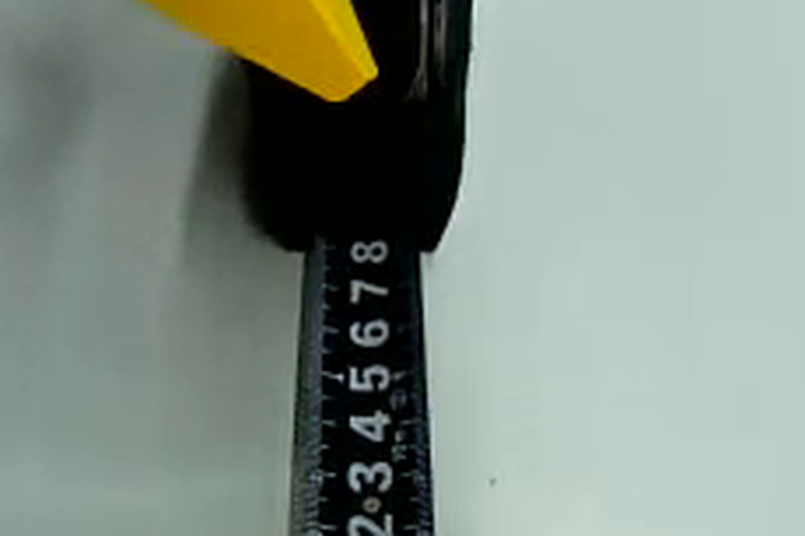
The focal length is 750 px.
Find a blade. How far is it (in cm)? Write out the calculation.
Location: (369, 404)
Edge pixels: (302, 446), (428, 446)
Span in the image = 428 - 302 = 126 px
Real span ≈ 2.2 cm
Distance from the camera = focal length * real span / span in the image = 750 * 2.2 / 126 = 13.1 cm
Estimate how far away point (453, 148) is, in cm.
14.8
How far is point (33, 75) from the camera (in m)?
0.215
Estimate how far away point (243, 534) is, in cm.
13.4
